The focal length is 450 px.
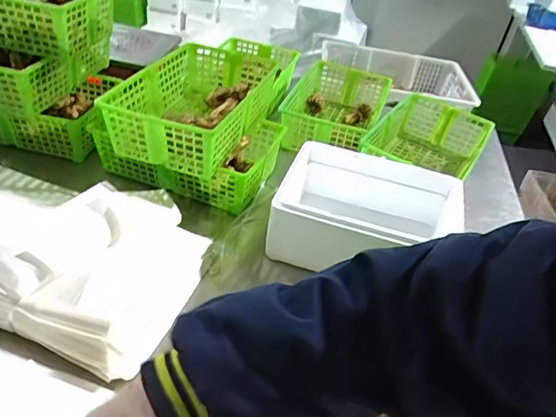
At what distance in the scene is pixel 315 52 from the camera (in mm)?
1628

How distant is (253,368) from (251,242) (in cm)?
46.8

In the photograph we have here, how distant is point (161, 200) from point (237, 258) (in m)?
0.157

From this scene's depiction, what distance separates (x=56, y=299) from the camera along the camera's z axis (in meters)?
0.558

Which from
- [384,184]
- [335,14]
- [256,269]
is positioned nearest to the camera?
[256,269]

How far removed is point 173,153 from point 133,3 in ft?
5.867

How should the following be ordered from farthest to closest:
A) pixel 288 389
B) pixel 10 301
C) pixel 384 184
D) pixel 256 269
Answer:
pixel 384 184
pixel 256 269
pixel 10 301
pixel 288 389

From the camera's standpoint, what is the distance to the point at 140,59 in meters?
1.094

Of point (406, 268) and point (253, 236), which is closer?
point (406, 268)

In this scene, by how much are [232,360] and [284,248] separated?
1.348 ft

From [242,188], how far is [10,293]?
0.375 meters

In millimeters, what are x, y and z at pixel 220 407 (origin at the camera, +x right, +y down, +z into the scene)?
(-40, 140, 314)

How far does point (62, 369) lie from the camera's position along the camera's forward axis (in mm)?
546

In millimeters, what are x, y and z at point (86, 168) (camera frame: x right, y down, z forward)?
(-384, -81, 904)

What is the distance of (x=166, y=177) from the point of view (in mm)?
825

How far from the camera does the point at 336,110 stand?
1.126 metres

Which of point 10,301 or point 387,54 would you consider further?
point 387,54

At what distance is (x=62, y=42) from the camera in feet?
2.496

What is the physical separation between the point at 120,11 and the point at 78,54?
156.5cm

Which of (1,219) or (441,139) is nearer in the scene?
(1,219)

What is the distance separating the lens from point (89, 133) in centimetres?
84.1

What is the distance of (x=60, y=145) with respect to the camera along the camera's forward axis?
0.869 m

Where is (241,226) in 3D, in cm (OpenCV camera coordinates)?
(-6.5, 3.1, 80.4)
